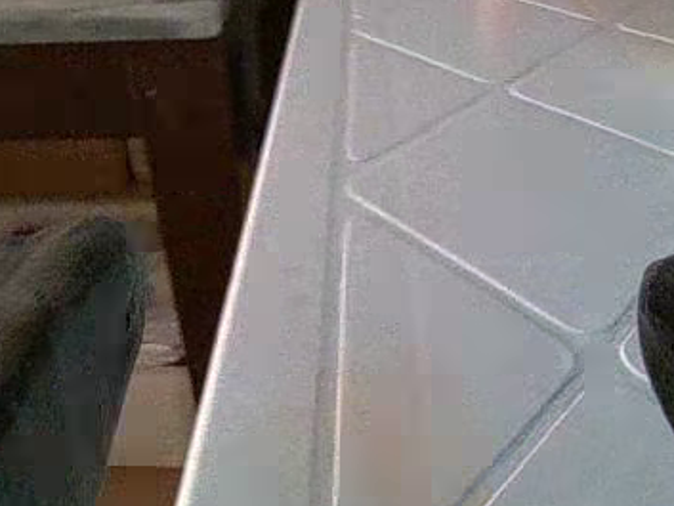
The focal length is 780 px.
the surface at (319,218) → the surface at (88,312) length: 17 centimetres
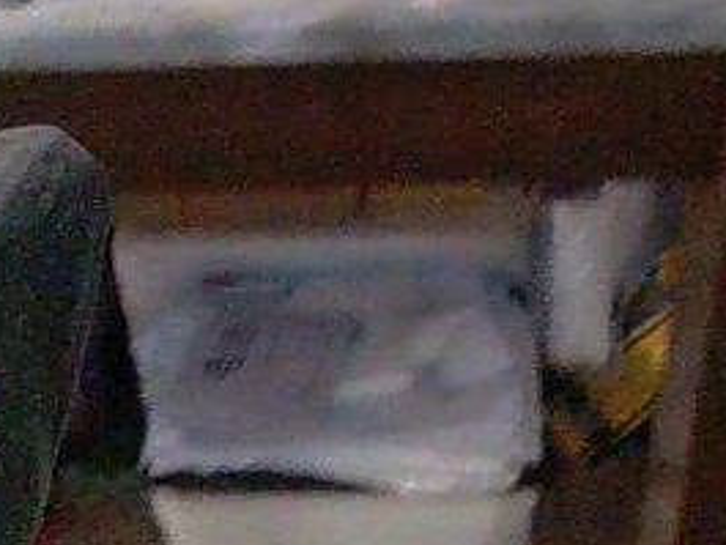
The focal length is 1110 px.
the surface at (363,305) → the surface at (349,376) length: 8 centimetres
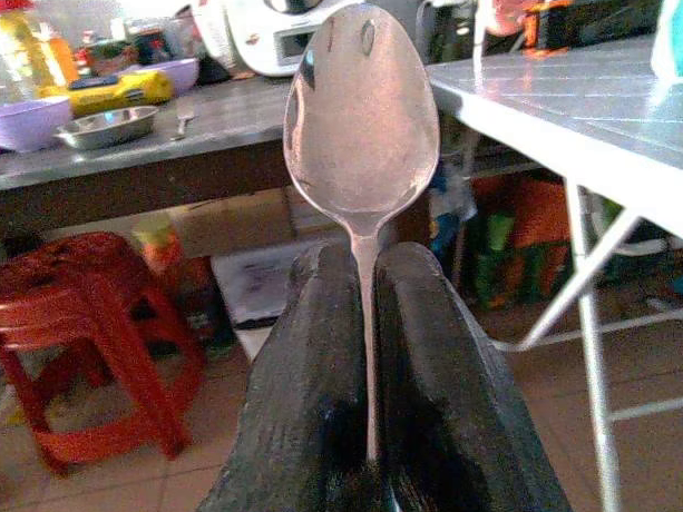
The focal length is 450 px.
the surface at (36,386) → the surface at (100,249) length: 35 centimetres
